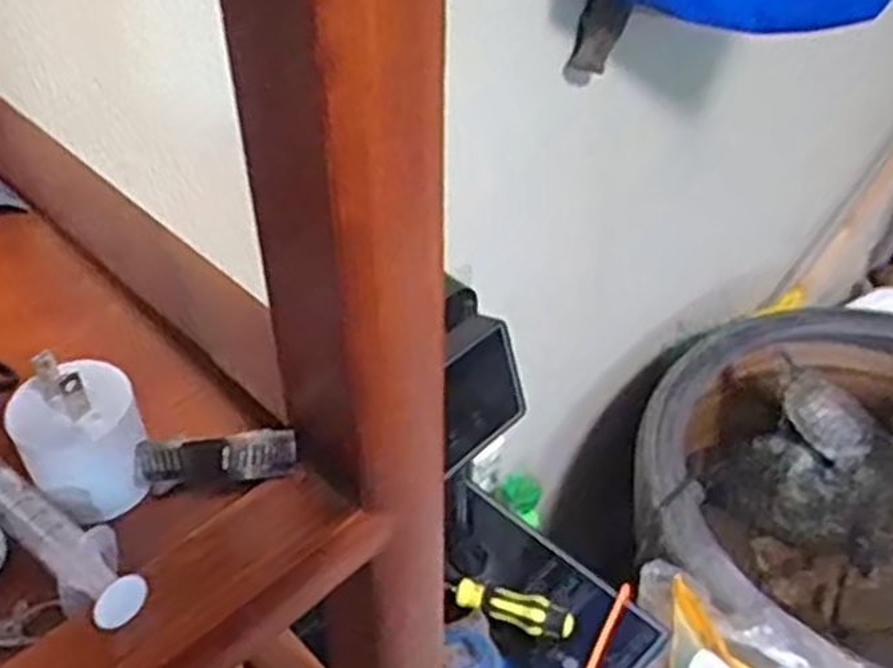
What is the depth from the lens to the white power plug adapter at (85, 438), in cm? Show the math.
Edges: (84, 359), (84, 525)
Real span parallel to the image plane ~ 4.8 cm
Span in the image = 525 - 359 = 166 px
Focal length ~ 940 px
Depth = focal length * real span / span in the image = 940 * 4.8 / 166 = 27.2 cm
